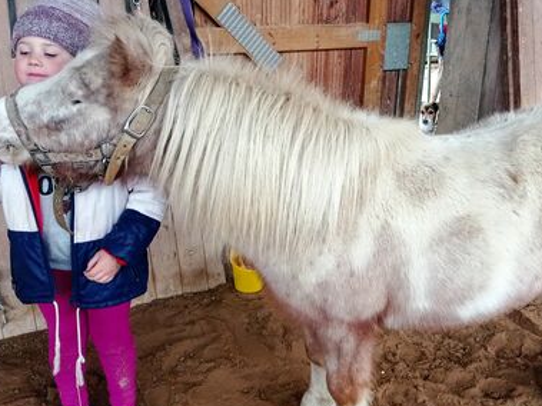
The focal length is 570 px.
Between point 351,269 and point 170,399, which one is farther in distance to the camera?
point 170,399

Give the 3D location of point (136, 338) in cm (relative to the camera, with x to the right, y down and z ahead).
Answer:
(-67, 68, 291)

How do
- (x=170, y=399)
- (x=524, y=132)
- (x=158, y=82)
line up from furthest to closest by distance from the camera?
1. (x=170, y=399)
2. (x=524, y=132)
3. (x=158, y=82)

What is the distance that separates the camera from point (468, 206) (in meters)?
1.73

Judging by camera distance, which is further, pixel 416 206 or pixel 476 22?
pixel 476 22

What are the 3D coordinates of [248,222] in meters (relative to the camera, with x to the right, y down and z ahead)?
(-0.06, 0.06, 1.63)

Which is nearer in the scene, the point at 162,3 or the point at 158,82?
the point at 158,82

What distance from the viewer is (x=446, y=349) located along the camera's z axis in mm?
2668

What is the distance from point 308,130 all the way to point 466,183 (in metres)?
0.56

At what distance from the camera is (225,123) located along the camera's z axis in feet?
5.11

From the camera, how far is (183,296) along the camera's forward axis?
10.8 feet

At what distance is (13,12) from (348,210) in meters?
1.80

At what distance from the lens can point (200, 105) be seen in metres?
1.55

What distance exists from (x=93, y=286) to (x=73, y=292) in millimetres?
74

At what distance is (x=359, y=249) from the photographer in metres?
1.68

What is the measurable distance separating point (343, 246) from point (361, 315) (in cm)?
25

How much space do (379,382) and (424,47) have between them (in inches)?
86.3

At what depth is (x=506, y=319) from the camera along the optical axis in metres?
2.87

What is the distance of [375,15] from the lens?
3361 millimetres

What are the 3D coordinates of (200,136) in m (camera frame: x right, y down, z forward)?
(-0.18, -0.18, 1.55)

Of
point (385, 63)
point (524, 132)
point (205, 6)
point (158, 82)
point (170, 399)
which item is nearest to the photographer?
point (158, 82)

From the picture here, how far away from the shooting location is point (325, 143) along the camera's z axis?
62.7 inches

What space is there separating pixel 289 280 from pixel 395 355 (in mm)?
1179
